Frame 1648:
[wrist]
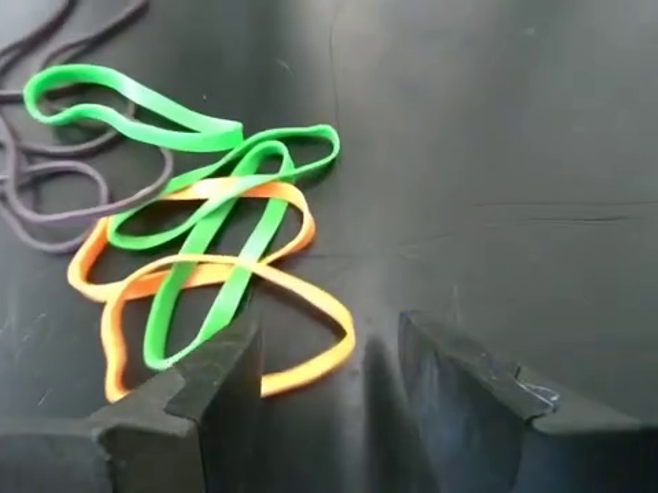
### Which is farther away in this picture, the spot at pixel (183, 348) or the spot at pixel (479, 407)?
The spot at pixel (183, 348) is more distant.

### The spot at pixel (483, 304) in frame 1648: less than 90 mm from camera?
no

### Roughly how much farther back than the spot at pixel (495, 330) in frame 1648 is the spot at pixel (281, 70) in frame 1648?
Roughly 29 mm farther from the camera.

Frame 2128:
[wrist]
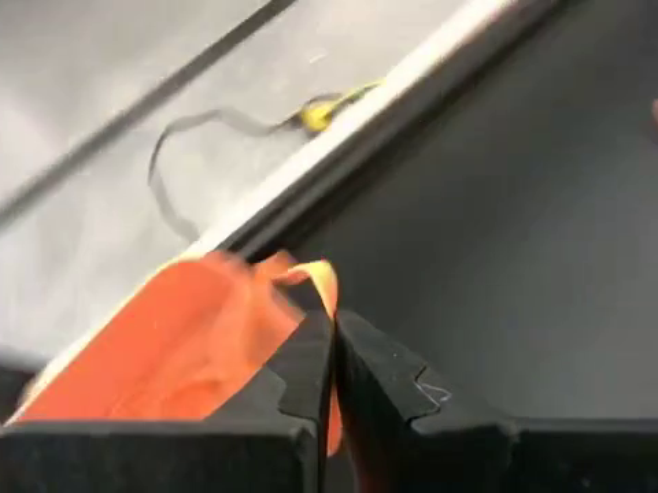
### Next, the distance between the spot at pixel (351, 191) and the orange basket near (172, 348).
139 mm or so.

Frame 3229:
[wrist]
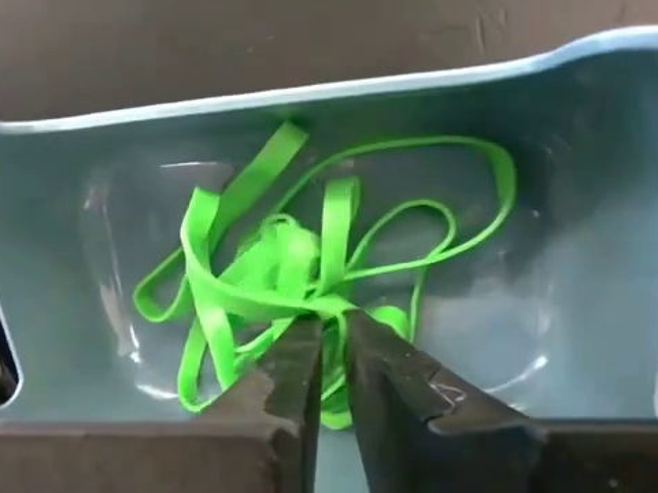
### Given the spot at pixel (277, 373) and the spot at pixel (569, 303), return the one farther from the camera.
Probably the spot at pixel (569, 303).

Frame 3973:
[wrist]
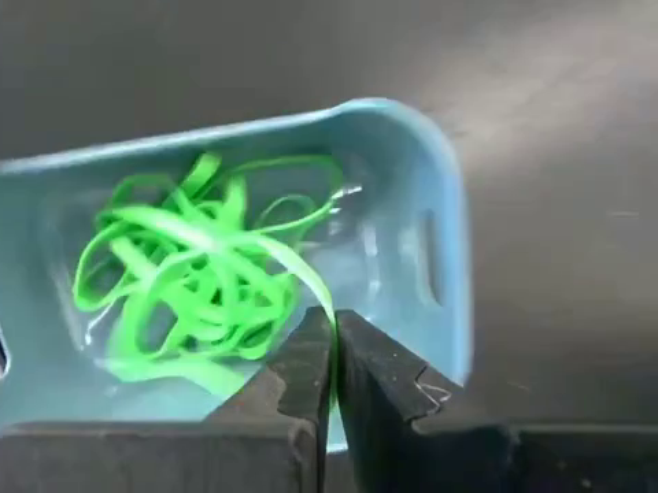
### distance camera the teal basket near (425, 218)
Close to 157 mm.

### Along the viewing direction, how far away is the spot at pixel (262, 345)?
It's roughly 165 mm from the lens.

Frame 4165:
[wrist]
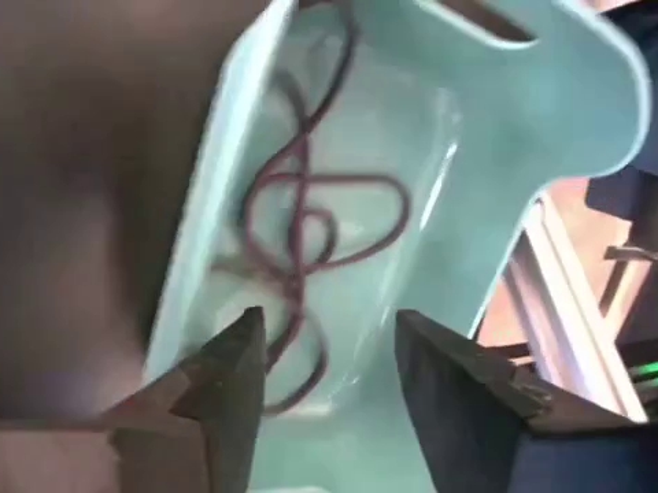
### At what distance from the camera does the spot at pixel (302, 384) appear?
Around 181 mm.

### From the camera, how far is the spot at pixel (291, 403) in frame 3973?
Roughly 61 mm.

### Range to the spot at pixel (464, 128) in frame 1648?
164 mm from the camera.

